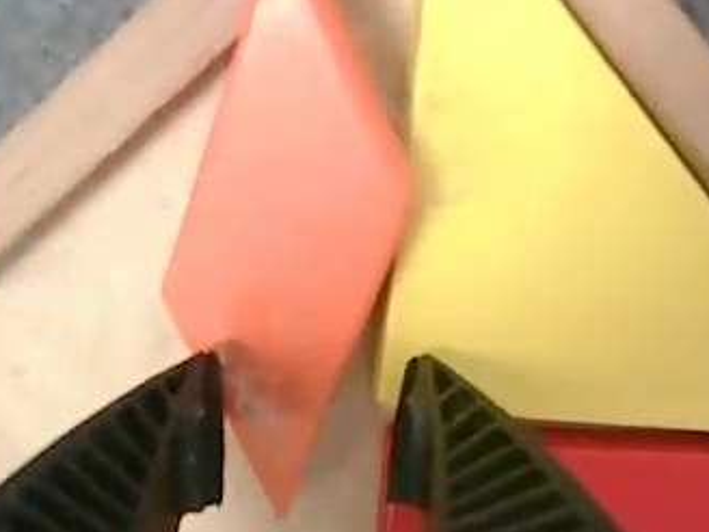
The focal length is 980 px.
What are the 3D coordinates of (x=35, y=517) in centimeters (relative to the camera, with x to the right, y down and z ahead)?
(-3.0, 2.4, 9.3)

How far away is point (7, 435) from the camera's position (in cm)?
13.1

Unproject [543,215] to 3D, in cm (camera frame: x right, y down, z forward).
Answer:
(2.4, -0.6, 12.6)

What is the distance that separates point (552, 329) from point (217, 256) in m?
0.044

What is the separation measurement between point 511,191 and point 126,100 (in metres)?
0.049

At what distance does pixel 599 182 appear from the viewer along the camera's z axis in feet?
0.414

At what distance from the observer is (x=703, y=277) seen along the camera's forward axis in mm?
131

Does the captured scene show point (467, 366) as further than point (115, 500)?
Yes

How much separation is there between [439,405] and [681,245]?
4.0 cm

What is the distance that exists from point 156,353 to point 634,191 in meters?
0.066

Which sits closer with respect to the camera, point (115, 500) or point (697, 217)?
point (115, 500)

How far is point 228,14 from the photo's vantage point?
11.7 cm

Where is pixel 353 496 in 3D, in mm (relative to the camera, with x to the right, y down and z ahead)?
(0, 32, 139)

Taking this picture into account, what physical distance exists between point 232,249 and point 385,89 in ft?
0.095

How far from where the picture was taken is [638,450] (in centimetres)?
13.4

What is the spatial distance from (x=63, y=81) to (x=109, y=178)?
0.55 inches

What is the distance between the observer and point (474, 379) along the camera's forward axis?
0.131 meters

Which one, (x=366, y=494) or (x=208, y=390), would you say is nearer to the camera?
(x=208, y=390)

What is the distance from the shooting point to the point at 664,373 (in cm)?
13.3

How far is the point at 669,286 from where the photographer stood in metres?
0.131

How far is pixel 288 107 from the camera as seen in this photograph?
0.116 meters
